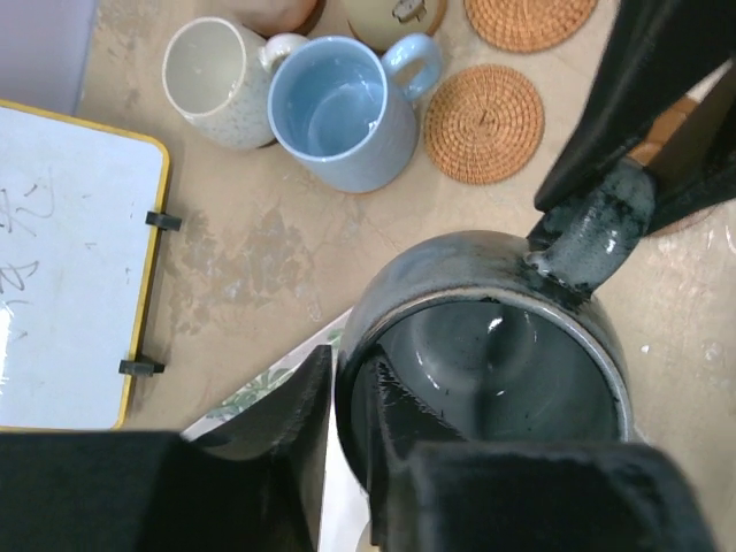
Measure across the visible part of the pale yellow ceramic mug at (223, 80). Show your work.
Actual size ≈ 8.6 cm
Edge pixels: (206, 134), (242, 26)
Apparent size = √((242 - 206)² + (134 - 26)²) = 114 px
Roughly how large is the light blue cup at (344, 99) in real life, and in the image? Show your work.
Actual size ≈ 11.8 cm
Edge pixels: (275, 77), (418, 124)
Apparent size = √((418 - 275)² + (124 - 77)²) = 151 px
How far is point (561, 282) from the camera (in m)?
0.12
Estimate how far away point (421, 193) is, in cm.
39.1
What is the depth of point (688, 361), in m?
0.34
